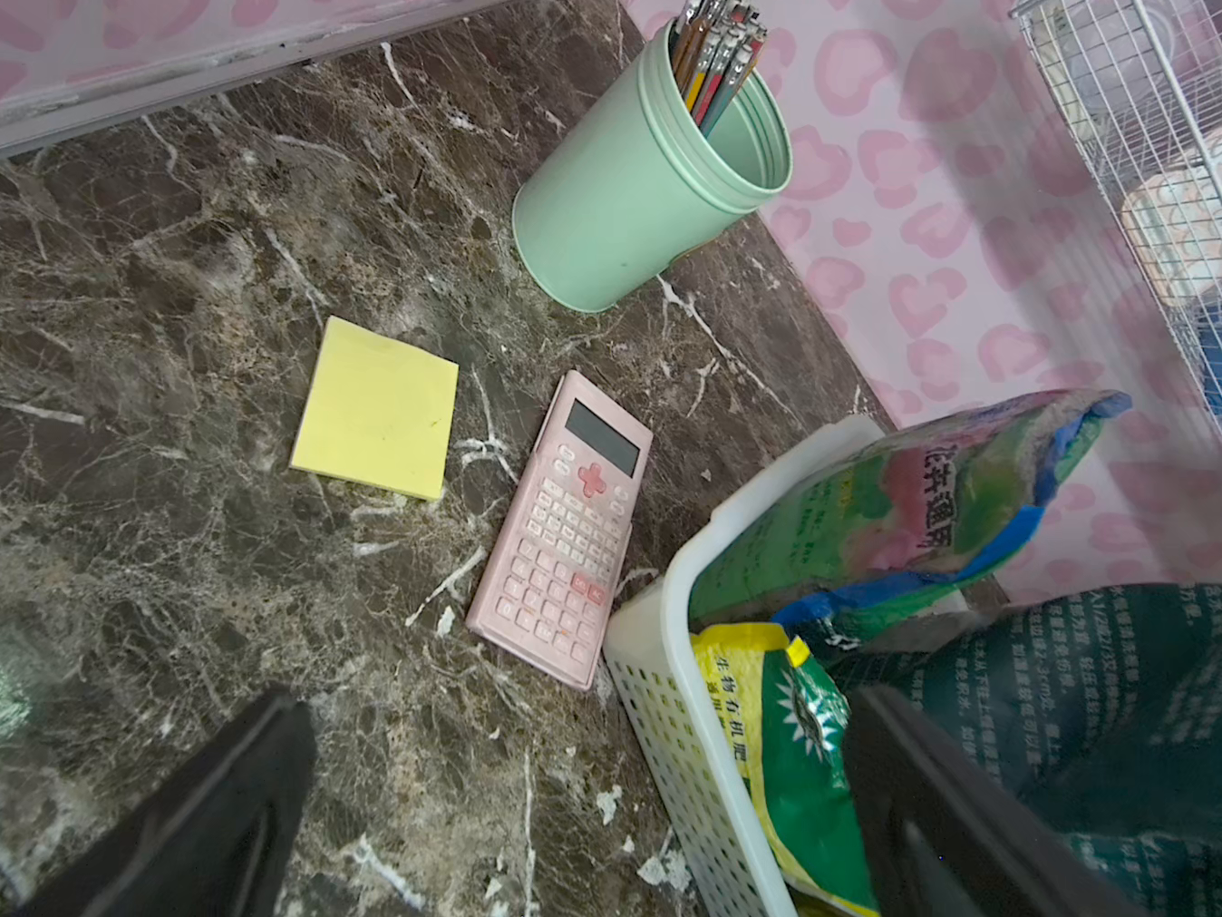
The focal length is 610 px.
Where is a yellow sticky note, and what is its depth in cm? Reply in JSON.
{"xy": [377, 414], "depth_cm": 31.8}
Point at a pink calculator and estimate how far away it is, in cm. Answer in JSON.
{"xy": [540, 607], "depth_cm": 33.1}
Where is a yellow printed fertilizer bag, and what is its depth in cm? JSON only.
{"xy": [776, 697], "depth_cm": 26.9}
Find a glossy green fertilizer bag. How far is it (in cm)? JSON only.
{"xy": [927, 508], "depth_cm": 25.8}
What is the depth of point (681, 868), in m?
0.349
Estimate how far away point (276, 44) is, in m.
0.372
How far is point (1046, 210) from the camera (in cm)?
54.1
